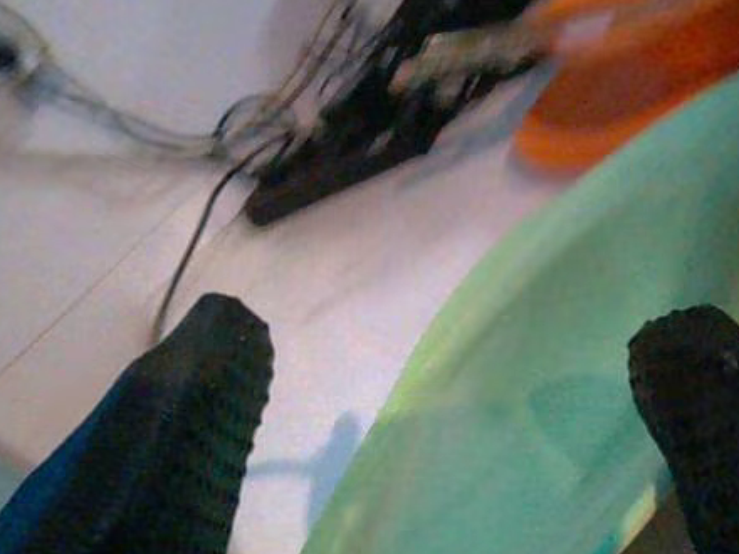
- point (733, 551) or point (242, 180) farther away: Point (242, 180).
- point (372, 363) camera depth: 15 inches.
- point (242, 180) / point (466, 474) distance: 25 inches.
